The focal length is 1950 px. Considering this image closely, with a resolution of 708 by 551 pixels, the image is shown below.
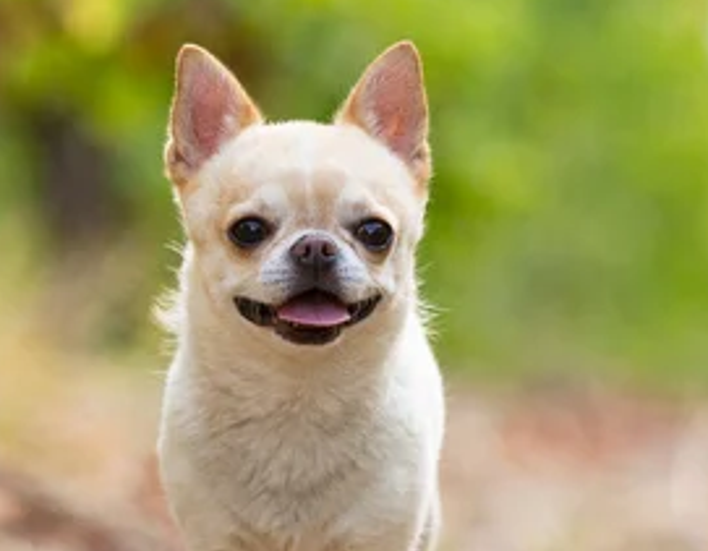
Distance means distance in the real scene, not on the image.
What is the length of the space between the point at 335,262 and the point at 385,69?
1.87 ft

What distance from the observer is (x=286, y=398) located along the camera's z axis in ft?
12.1

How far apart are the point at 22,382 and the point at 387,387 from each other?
5.33 metres

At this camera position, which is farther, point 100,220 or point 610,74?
point 610,74

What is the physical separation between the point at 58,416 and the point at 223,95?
5196 mm

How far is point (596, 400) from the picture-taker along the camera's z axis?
22.4 meters

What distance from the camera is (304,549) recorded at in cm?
362

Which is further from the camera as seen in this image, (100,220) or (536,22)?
(536,22)

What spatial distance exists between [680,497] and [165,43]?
15.8 feet

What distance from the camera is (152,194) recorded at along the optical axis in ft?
61.7

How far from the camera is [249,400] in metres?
3.70

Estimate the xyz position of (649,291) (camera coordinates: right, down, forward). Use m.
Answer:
(5.48, 0.30, 36.31)

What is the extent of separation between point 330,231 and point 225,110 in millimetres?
457

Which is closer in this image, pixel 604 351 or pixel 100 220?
pixel 100 220

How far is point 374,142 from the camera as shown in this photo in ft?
12.9

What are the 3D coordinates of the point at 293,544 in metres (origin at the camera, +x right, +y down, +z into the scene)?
(-0.11, 0.50, 3.62)

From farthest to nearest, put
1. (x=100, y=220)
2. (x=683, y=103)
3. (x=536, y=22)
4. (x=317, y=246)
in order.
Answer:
(x=683, y=103)
(x=536, y=22)
(x=100, y=220)
(x=317, y=246)

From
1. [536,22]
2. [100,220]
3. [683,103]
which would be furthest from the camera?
[683,103]

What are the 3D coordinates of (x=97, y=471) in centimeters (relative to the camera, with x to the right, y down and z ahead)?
(-112, 86, 847)

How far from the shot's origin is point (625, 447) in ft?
53.7

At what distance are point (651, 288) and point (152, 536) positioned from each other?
2992 centimetres

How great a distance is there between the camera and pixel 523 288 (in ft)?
115

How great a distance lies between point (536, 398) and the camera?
22131 millimetres
